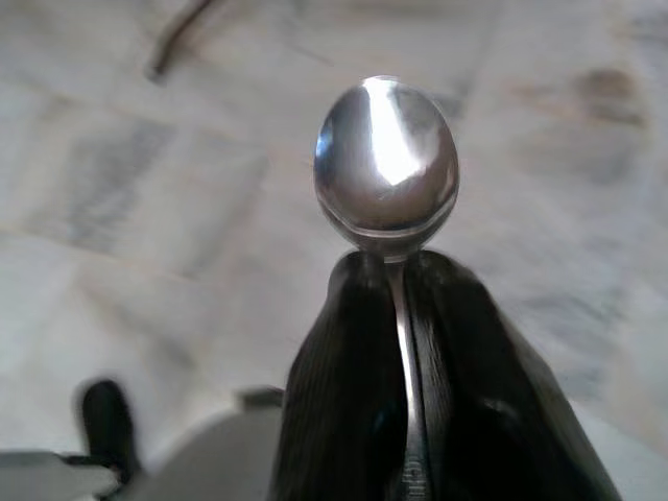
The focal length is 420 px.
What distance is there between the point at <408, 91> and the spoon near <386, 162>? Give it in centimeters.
2.0 cm
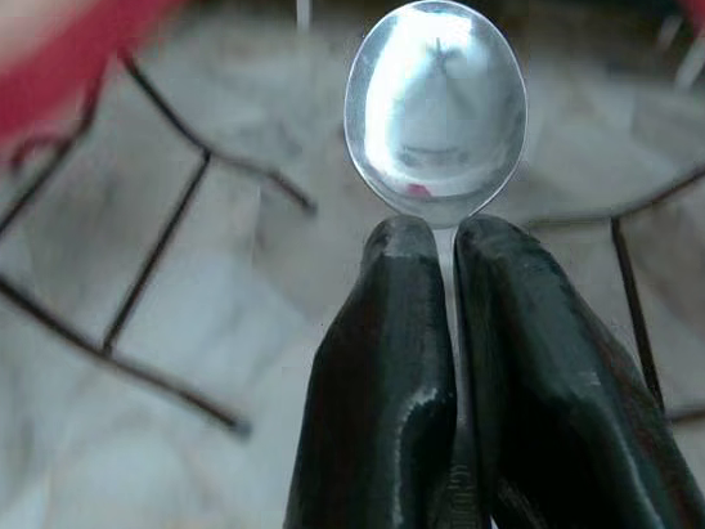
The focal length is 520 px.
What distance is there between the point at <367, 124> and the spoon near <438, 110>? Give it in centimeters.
1.6 cm
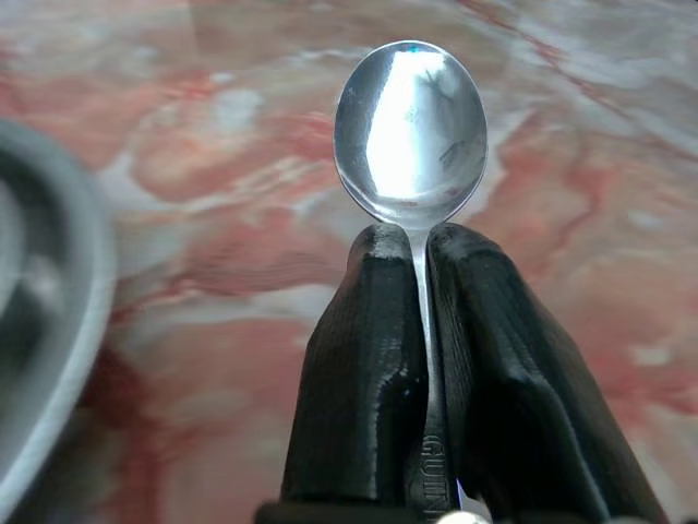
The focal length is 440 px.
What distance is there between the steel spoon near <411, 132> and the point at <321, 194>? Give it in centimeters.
7.5 cm
